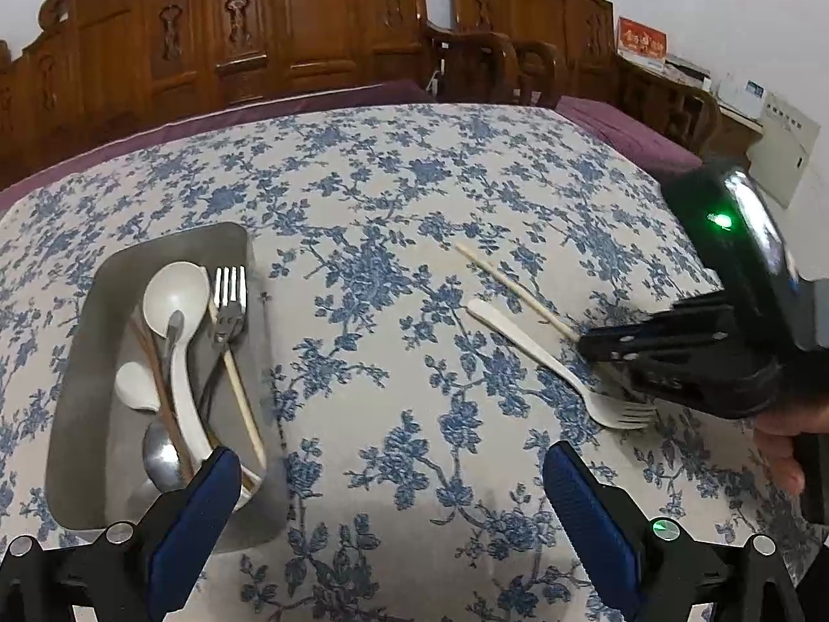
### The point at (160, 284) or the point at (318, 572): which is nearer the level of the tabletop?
point at (318, 572)

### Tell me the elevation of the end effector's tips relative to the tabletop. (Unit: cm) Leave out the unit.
7.7

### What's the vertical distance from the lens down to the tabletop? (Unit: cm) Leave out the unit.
19.9

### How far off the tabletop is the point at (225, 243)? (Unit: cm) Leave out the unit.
3.9

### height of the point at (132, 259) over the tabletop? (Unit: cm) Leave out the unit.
4.4

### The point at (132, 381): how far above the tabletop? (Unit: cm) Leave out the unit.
1.6

